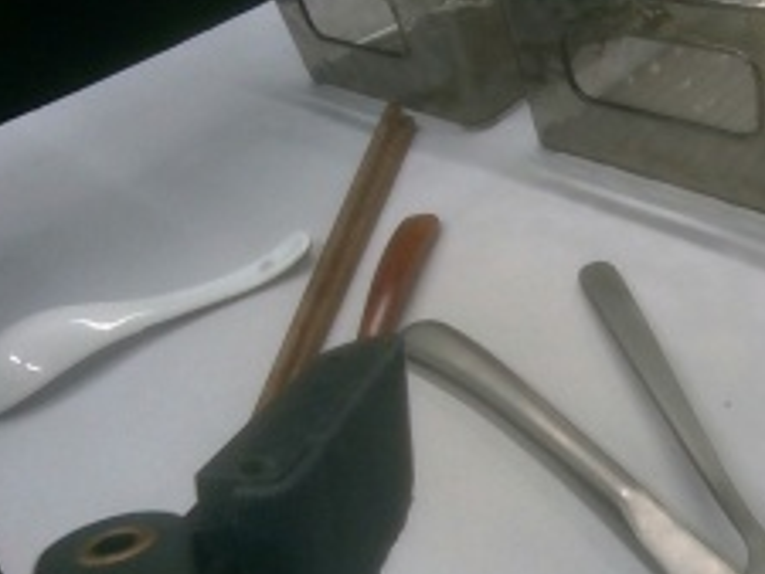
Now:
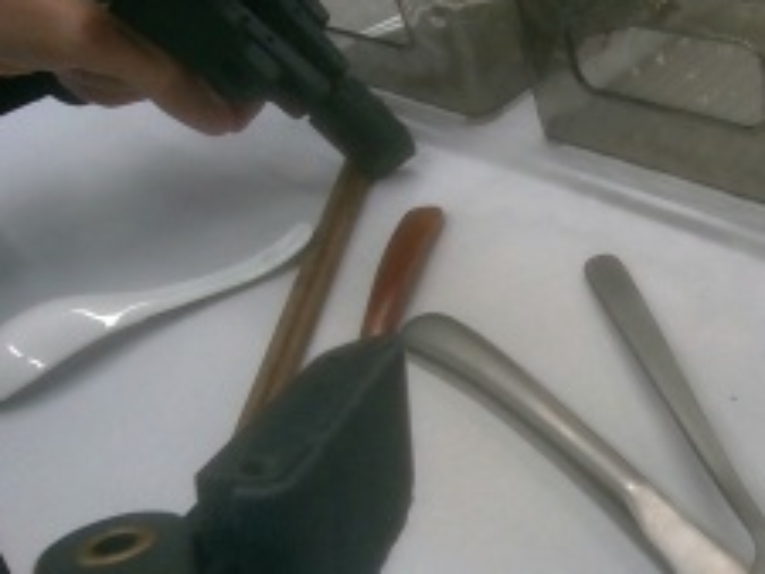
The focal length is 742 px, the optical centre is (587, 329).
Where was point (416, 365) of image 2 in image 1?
[413, 371]
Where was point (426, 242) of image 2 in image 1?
[423, 250]
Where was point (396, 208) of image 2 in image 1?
[393, 216]
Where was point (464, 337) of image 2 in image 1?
[459, 345]
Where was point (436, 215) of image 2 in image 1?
[432, 223]
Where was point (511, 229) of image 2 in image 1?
[507, 236]
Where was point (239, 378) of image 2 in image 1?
[236, 386]
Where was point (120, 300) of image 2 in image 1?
[119, 309]
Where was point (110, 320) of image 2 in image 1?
[109, 329]
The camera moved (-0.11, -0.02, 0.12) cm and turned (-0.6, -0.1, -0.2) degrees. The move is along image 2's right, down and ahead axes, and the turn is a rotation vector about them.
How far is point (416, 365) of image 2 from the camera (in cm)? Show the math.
Same point in image 1: (413, 371)
Lens distortion: small
Corrected for the turn = (413, 371) rotated by (0.6, 0.1, 0.2) degrees = (414, 363)
Shift in x = 414 - 416 = -2 px, too small to triangulate
Depth ≈ 24.2 cm
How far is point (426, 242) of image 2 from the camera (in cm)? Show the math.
Same point in image 1: (423, 250)
Lens distortion: small
Corrected for the turn = (423, 250) rotated by (0.6, 0.1, 0.2) degrees = (424, 242)
Shift in x = 424 - 426 = -2 px, too small to triangulate
Depth ≈ 28.0 cm
